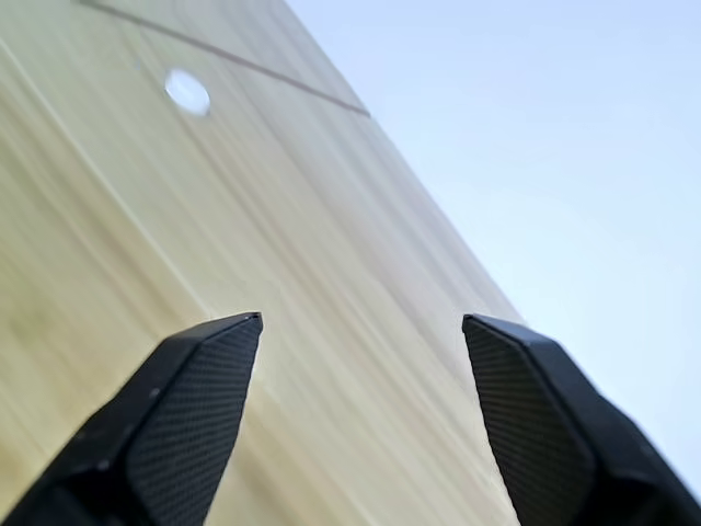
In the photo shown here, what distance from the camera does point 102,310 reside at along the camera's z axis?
14.8cm

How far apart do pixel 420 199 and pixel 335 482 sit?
0.484 m

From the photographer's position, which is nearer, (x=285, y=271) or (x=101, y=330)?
(x=101, y=330)

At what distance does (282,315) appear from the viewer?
0.224 meters

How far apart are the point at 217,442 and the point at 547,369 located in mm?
71

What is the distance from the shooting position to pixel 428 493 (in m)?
0.239

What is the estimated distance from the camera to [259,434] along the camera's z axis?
0.176m

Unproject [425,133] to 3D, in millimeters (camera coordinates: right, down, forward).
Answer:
(118, -256, 559)

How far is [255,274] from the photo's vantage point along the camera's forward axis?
22.1 cm

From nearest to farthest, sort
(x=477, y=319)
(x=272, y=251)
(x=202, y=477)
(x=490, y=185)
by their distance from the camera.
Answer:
(x=202, y=477) → (x=477, y=319) → (x=272, y=251) → (x=490, y=185)

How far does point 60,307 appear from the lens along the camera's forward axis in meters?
0.139

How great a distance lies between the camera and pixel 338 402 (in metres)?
0.225

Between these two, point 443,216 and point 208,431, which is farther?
point 443,216

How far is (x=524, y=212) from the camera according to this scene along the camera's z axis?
21.62 inches

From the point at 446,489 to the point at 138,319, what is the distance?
0.798 feet

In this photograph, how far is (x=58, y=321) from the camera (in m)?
0.136

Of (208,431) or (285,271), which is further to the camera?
(285,271)

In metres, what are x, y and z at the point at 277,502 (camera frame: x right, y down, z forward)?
(-0.039, 0.107, 0.164)

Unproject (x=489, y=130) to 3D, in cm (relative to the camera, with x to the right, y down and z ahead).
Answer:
(21.1, -24.4, 52.5)

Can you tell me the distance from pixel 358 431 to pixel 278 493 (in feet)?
0.231

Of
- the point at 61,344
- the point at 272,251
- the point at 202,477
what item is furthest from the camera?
the point at 272,251

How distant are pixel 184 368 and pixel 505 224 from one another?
59.4 cm

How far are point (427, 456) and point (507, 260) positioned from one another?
0.434 metres
